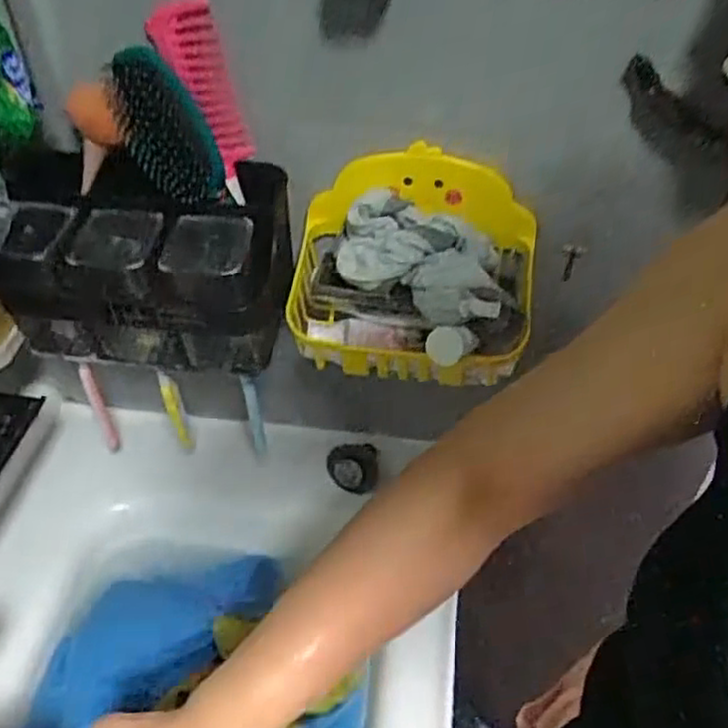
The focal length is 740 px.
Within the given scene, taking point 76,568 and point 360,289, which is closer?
point 360,289

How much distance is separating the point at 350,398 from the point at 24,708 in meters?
0.424

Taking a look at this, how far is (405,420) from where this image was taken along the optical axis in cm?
84.8

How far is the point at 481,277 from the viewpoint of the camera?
1.893ft

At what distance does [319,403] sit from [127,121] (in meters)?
0.377

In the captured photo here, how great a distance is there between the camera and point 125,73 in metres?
0.522

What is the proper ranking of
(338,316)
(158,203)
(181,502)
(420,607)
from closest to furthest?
(420,607) → (158,203) → (338,316) → (181,502)

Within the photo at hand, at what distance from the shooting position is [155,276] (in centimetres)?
54.2

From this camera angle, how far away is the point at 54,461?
2.573ft

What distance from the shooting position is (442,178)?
1.926 feet

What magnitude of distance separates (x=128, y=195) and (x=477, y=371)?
0.980 feet

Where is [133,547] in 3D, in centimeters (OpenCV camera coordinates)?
(-23.7, 18.9, 76.6)

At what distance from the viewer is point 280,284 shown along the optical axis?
59.8cm

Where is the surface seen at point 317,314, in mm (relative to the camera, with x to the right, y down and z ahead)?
(-41, -43, 651)

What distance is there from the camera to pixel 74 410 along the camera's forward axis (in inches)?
33.20

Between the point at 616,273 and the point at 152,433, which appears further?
the point at 152,433

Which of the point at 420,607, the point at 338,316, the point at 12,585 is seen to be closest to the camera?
the point at 420,607

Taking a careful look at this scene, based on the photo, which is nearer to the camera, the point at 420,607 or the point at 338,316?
the point at 420,607

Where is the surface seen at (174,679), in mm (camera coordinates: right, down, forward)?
(-171, 285, 671)

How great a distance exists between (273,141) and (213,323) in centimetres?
15.1

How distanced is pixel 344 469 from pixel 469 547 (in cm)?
33.3

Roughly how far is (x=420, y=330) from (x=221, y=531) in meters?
0.333

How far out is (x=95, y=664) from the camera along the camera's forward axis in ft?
2.258
